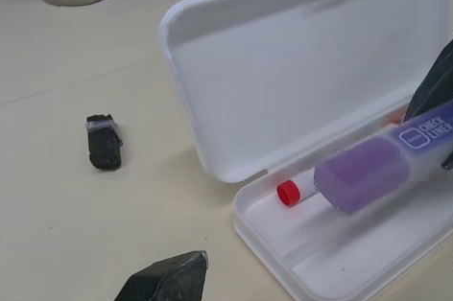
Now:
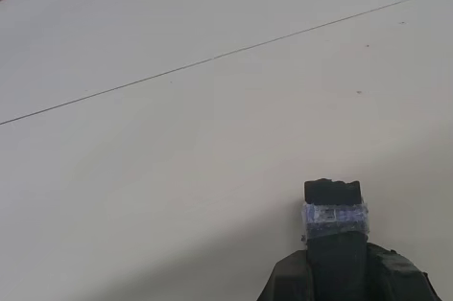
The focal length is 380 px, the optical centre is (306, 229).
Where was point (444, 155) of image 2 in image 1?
[167, 107]
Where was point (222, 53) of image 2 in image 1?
[61, 80]
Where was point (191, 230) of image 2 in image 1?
[41, 147]
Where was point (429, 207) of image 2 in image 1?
[155, 125]
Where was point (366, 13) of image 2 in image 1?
[141, 57]
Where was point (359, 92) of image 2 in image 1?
[132, 89]
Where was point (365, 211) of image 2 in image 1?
[112, 119]
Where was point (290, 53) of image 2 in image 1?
[99, 77]
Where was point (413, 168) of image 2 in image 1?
[151, 113]
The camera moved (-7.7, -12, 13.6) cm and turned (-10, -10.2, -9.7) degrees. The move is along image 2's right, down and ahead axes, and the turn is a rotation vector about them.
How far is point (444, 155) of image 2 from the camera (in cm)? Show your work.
Same point in image 1: (167, 107)
Lens distortion: small
Corrected for the turn = (167, 107) rotated by (10, 10.2, 9.7) degrees = (260, 19)
Disparity in x = 260 − 444 = -184 px
Pixels from centre = 260 − 306 = -46 px
Depth = (focal length × move right − pixels from centre × move ahead) ÷ disparity = (380 × (-7.7) − (-46) × 13.6) ÷ (-184) = (-2926 − (-625.6)) ÷ (-184) = -2300.4 ÷ (-184) = 12.5 cm
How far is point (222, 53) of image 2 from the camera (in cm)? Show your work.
Same point in image 1: (61, 80)
Lens distortion: small
Corrected for the turn = (61, 80) rotated by (10, 10.2, 9.7) degrees = (163, -20)
Disparity in y = -20 − 53 = -73 px
Pixels from centre = -20 − 229 = -249 px
Depth = (focal length × move down − pixels from centre × move ahead) ÷ disparity = (380 × (-12) − (-249) × 13.6) ÷ (-73) = (-4560 − (-3386.4)) ÷ (-73) = -1173.6 ÷ (-73) = 16.1 cm
